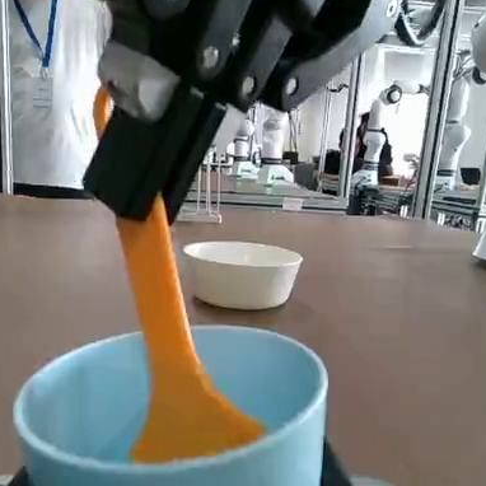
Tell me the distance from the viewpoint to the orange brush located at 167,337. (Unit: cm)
12.9 cm
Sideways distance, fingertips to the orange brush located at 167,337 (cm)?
left 0.5 cm
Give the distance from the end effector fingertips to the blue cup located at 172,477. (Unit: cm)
7.4 cm
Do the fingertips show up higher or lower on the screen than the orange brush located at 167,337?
lower
